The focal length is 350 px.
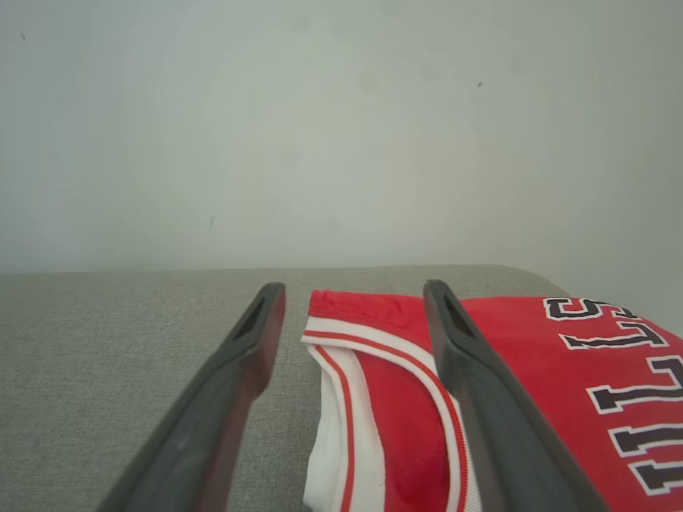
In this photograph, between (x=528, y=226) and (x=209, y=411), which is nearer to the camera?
(x=209, y=411)

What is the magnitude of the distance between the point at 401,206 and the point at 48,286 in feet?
1.273

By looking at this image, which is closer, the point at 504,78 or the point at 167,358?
the point at 167,358

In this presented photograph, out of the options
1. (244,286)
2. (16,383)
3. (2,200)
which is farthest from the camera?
(2,200)

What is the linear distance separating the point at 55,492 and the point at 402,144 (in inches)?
16.98

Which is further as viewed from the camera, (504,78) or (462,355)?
(504,78)

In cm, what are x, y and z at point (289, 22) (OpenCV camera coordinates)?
(-5.5, -25.2, 40.0)

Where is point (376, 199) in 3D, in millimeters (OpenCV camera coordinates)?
(46, -74, 473)

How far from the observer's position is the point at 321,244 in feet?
1.645

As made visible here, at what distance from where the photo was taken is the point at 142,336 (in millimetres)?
262

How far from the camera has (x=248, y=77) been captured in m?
0.419

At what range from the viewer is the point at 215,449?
6.1cm

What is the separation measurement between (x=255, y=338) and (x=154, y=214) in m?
0.470

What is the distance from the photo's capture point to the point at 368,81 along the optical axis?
16.38 inches

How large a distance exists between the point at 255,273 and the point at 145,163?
21.4 cm

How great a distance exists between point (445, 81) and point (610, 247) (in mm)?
337

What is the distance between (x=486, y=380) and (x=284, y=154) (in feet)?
1.390

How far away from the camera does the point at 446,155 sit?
44.5 cm

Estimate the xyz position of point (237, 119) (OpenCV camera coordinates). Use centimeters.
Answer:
(-12.3, -16.1, 43.7)

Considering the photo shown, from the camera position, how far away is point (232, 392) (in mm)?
72

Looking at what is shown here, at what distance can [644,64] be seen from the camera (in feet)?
1.281

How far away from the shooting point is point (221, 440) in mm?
63

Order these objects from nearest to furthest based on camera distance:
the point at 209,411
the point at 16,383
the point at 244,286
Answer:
the point at 209,411 → the point at 16,383 → the point at 244,286
